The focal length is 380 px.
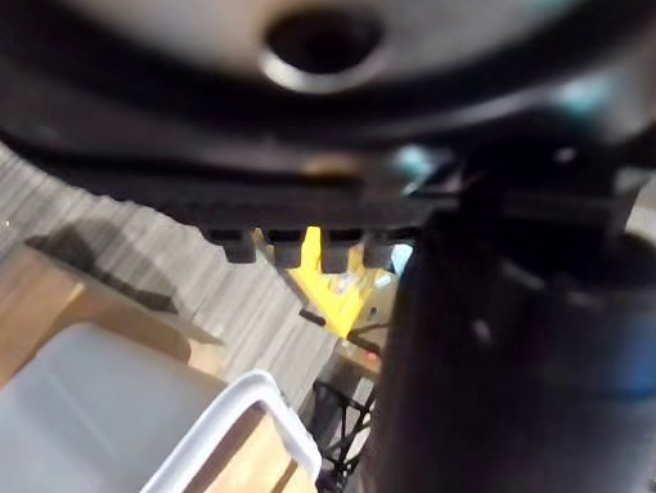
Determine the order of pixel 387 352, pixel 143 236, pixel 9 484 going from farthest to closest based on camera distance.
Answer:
pixel 143 236 > pixel 9 484 > pixel 387 352

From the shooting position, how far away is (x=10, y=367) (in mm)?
489

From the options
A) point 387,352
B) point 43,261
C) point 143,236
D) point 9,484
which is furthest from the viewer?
point 143,236

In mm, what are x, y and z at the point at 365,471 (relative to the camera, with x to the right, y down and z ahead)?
(7, 40, 65)

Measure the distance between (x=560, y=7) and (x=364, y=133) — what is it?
0.072 feet

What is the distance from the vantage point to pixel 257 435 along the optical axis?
1.306 ft

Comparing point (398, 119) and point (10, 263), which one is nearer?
point (398, 119)

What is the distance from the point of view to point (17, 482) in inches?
14.79

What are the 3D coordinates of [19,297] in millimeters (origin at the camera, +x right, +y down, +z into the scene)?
(-455, 76, 549)

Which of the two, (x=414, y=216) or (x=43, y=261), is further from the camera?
(x=43, y=261)

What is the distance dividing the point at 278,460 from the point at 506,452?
47.6 cm

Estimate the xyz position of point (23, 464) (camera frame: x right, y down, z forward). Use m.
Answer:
(-0.334, 0.237, 0.387)

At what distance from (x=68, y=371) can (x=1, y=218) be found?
1.064 feet

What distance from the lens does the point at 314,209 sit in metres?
0.067

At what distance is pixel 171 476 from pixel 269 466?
0.137 m

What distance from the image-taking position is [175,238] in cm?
94.1

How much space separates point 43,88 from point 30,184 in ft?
2.452

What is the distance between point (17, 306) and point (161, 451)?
36.5cm

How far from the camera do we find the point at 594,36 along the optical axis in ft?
0.144

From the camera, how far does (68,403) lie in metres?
0.422

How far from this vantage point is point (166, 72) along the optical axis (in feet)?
0.143

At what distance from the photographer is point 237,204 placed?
0.063 m

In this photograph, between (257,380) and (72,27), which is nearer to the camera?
(72,27)
